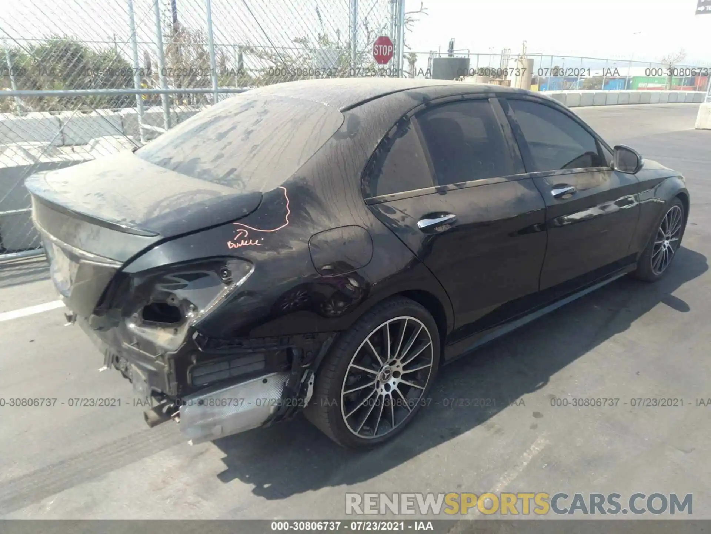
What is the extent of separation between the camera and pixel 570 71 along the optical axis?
2920 centimetres

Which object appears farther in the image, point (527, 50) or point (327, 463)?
point (527, 50)

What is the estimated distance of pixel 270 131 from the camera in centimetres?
289

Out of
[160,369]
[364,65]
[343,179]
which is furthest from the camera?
[364,65]

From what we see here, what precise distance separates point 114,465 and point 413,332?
1674mm

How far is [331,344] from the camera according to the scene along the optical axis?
99.3 inches

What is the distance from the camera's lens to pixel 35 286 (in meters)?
4.77

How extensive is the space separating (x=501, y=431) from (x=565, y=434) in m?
0.36

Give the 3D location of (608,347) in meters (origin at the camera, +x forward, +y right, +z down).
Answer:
(3.95, 1.86, 0.59)

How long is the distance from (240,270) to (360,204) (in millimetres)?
719

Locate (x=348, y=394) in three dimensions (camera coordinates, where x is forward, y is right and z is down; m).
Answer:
(2.70, -0.04, 0.64)

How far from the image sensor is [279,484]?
2.63 m

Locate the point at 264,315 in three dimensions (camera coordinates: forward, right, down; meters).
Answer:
(2.24, -0.38, 0.20)

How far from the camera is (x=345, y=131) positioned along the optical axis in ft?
8.98

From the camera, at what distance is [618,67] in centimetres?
3180

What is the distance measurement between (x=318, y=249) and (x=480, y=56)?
994 inches

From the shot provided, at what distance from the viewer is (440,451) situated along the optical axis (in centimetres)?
287

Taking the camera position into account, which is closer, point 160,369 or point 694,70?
point 160,369

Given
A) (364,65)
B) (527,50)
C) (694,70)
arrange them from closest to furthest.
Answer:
(364,65), (527,50), (694,70)

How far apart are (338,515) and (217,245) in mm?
1352

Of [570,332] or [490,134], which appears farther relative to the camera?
[570,332]

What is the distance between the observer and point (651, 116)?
2244 centimetres

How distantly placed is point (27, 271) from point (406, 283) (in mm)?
4123
